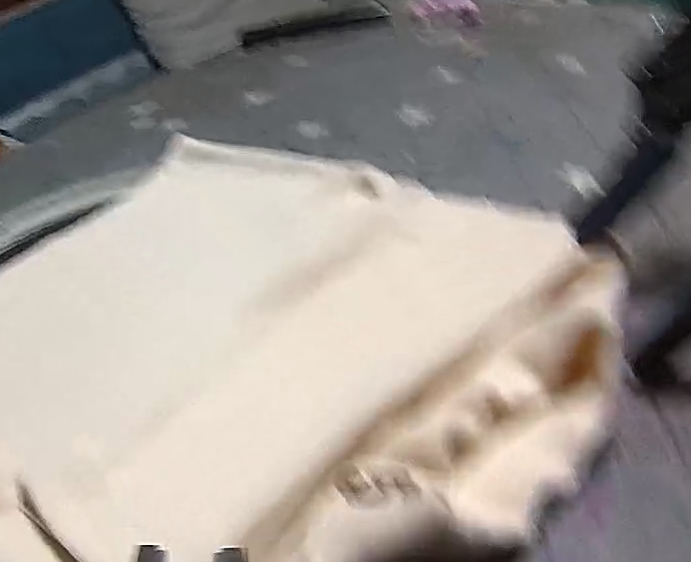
camera proximity the surface at column 10, row 118 vs the surface at column 454, row 525:
surface at column 454, row 525
the surface at column 574, row 361 depth (millimetres):
225
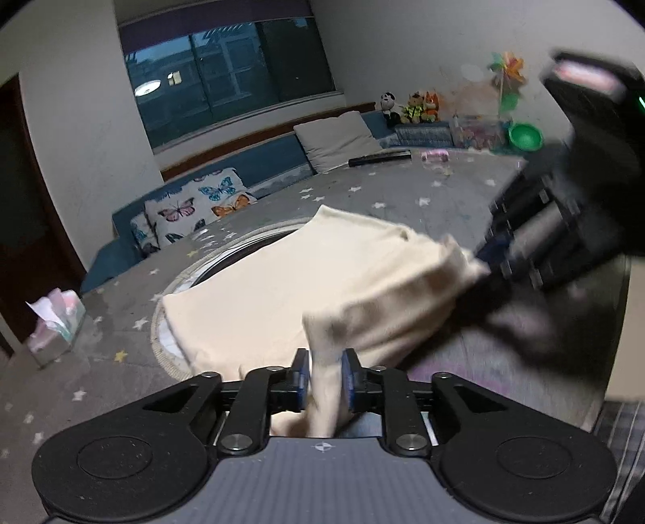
camera proximity the surface at column 123, row 66 vs the surface at column 191, row 122:
surface at column 123, row 66
the surface at column 137, row 297 depth (millimetres):
407
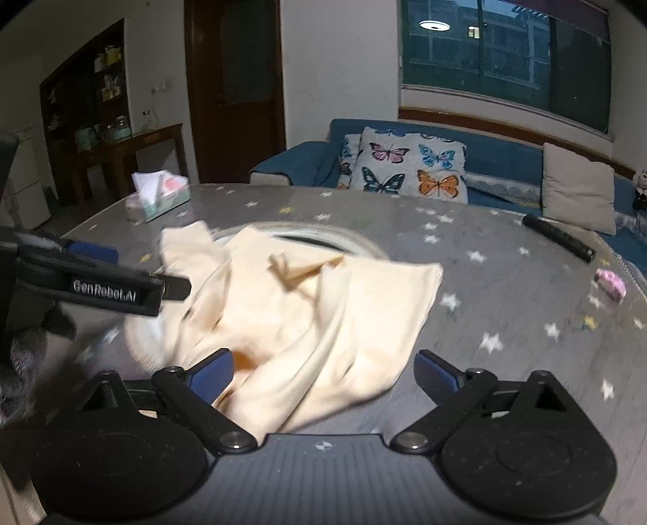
camera proximity the surface at column 328, row 382 vs the surface at column 326, row 184:
surface at column 328, row 382
the surface at column 543, row 91 depth (millimetres):
1640
